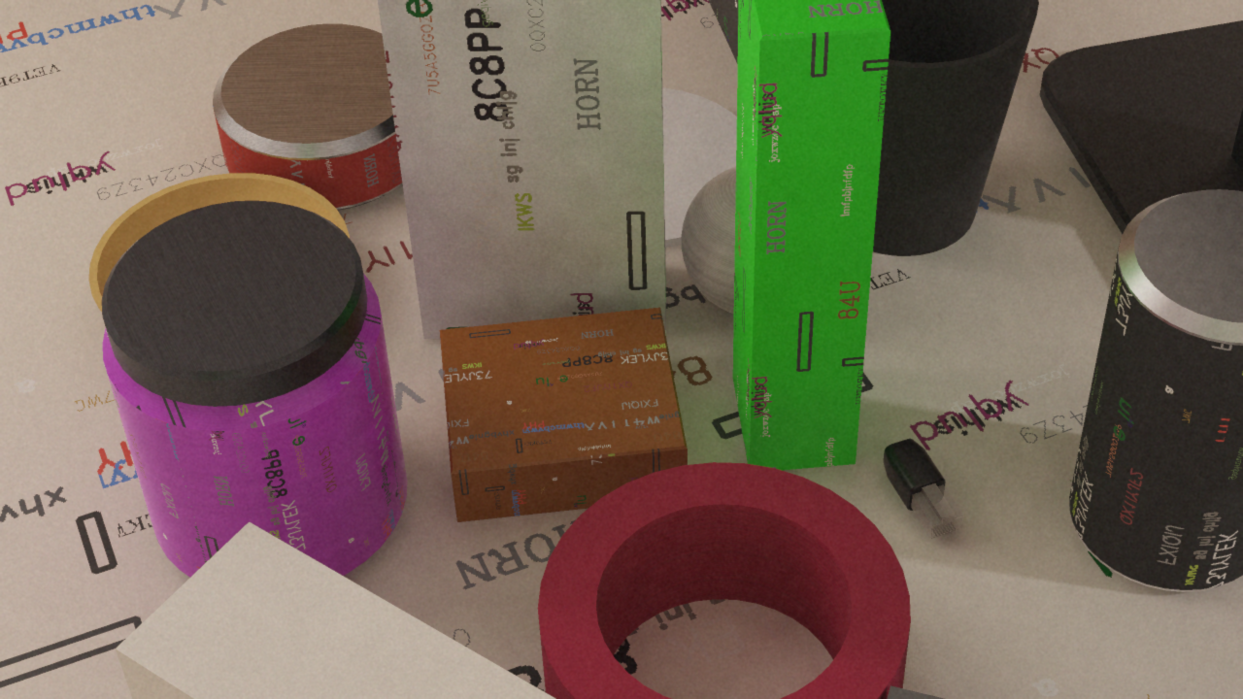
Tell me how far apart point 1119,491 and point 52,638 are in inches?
13.62

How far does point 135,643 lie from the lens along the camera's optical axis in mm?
573

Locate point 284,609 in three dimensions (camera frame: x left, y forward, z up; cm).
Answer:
(9.6, 58.0, -7.4)

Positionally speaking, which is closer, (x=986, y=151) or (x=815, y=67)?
(x=815, y=67)

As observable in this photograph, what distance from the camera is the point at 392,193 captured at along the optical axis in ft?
2.672

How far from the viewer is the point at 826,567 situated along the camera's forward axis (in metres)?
0.626

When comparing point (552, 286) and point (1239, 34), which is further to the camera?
point (1239, 34)

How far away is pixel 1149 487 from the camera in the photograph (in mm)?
631

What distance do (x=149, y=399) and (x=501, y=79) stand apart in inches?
6.14

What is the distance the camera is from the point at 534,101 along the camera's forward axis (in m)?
0.675

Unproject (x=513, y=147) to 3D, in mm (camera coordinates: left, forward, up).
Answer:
(37, 689, 68)

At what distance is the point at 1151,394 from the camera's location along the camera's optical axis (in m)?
0.607

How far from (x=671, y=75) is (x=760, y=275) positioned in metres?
0.245

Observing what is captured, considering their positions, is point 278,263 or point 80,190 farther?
point 80,190

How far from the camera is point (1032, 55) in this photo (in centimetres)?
86.6

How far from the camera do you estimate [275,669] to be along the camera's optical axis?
1.854 ft

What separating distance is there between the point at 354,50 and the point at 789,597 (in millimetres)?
308
